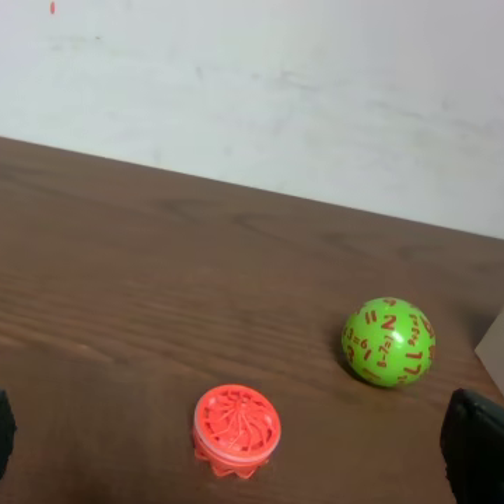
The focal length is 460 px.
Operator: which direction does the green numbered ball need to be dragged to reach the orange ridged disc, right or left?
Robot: Left
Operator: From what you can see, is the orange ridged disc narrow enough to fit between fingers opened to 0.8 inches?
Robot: No
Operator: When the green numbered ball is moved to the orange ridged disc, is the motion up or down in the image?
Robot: Down
